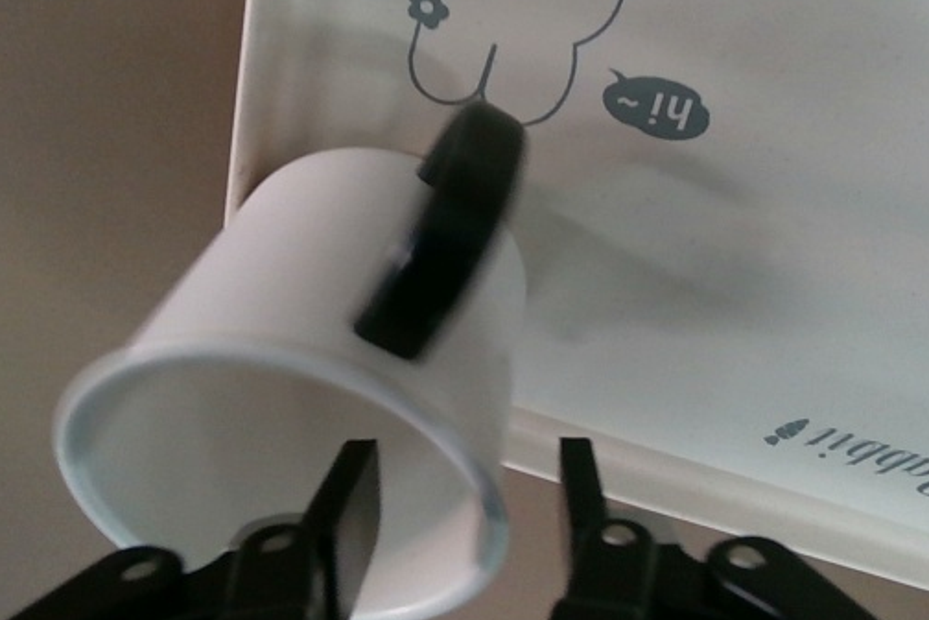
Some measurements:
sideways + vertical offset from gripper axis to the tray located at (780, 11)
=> right by 7.3 centimeters, up by 10.8 centimeters
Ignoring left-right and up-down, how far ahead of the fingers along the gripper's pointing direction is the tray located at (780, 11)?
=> 1.3 centimeters
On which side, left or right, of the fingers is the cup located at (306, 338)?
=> left
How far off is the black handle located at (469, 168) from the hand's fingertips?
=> 7.9 centimeters
